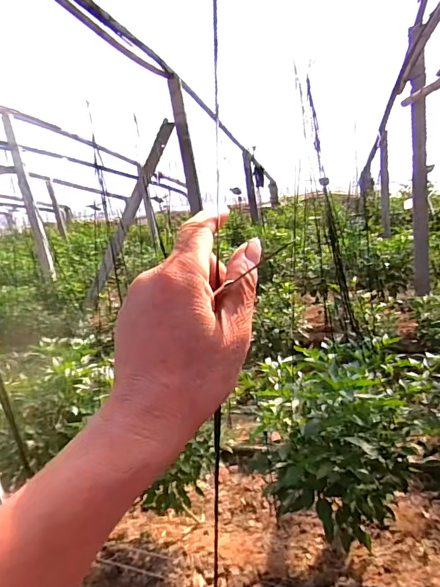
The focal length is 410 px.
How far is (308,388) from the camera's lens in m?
1.37

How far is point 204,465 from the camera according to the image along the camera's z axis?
5.591 ft

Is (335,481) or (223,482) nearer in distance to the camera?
(335,481)

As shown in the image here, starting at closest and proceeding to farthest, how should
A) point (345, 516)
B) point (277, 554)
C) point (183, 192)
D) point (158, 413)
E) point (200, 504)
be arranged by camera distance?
point (158, 413) < point (345, 516) < point (277, 554) < point (200, 504) < point (183, 192)

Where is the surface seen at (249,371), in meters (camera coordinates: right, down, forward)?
(0.118, 0.311, 1.636)

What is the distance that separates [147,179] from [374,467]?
2216 millimetres

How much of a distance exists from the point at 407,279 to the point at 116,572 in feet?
7.22

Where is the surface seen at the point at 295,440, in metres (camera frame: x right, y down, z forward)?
(0.252, 0.488, 1.357)

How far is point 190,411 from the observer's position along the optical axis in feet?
0.71

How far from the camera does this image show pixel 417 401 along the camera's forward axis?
1.40 metres

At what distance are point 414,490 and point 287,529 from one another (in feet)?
1.81

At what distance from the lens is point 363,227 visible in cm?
260.2

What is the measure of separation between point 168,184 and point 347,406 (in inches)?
79.62

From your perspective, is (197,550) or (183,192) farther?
(183,192)

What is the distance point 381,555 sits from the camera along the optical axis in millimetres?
1571

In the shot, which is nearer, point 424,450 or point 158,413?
point 158,413

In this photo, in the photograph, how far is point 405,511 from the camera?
1651mm

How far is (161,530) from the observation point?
1871 millimetres

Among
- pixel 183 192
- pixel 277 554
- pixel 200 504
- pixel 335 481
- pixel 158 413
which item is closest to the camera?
pixel 158 413

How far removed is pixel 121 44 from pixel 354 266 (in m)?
1.84

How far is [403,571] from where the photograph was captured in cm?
148.5

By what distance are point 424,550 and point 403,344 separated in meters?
0.94

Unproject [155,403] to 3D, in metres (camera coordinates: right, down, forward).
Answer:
(-0.033, 0.057, 0.212)
